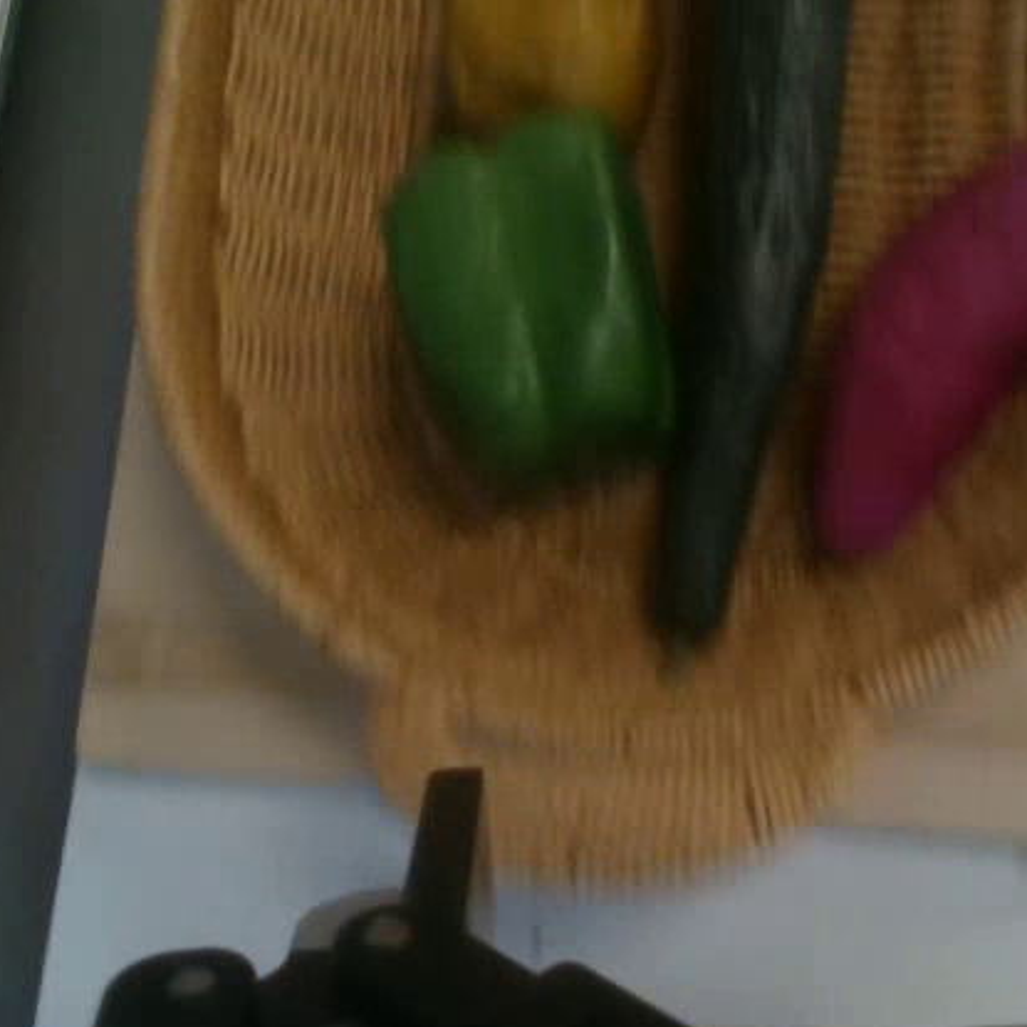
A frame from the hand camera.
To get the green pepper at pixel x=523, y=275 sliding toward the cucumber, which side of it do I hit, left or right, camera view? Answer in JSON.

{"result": "left"}

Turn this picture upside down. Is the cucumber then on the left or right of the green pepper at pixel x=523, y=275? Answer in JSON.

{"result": "left"}

